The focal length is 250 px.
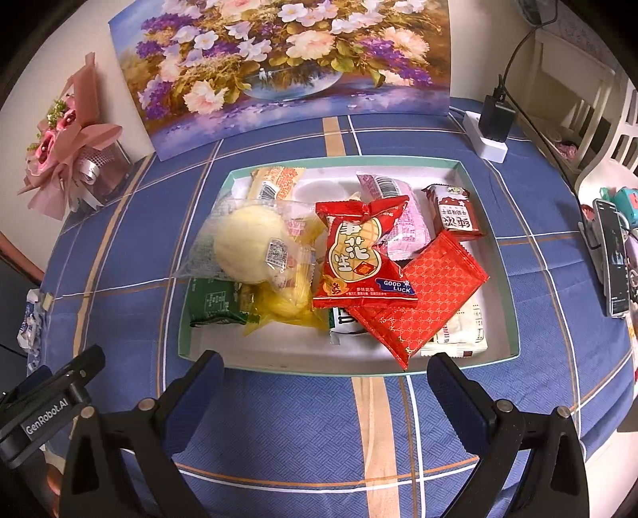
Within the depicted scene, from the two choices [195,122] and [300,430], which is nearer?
[300,430]

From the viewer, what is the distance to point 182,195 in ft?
1.056

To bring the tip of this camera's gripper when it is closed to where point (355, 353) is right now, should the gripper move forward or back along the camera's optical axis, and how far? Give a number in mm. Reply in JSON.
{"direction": "forward", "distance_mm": 64}

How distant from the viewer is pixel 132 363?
21.3 cm

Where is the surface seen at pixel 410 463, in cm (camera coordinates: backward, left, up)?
(-14.7, -7.1, -14.7)

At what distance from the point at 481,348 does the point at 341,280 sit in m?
0.134

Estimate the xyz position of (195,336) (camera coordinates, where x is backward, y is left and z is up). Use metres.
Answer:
(-0.210, 0.124, -0.054)

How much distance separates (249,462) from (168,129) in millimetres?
543

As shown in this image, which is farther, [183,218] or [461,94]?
[461,94]

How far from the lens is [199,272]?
0.170 m

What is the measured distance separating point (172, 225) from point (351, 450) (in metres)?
0.346

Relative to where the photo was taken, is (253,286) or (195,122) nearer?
(253,286)

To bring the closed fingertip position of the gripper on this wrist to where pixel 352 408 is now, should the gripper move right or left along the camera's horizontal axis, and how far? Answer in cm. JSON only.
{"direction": "right", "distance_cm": 2.3}

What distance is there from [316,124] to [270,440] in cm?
44.0

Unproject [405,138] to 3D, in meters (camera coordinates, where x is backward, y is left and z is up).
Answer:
(-0.313, -0.126, 0.217)

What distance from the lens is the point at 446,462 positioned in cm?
14.0

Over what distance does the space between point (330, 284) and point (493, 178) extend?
0.955 feet

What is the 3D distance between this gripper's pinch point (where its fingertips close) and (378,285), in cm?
5.8

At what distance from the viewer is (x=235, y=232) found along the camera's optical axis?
0.519 ft

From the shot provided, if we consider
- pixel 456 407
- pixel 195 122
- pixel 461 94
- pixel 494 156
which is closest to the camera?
pixel 456 407

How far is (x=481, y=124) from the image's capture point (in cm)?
26.2

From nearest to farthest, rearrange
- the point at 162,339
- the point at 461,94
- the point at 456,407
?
the point at 456,407, the point at 162,339, the point at 461,94

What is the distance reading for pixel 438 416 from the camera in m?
0.161

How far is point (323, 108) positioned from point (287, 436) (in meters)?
0.463

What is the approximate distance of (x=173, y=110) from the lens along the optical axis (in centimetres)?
31.2

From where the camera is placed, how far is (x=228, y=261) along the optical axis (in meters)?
0.161

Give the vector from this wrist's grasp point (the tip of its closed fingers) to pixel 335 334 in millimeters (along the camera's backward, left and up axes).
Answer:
(-53, -9, -5)
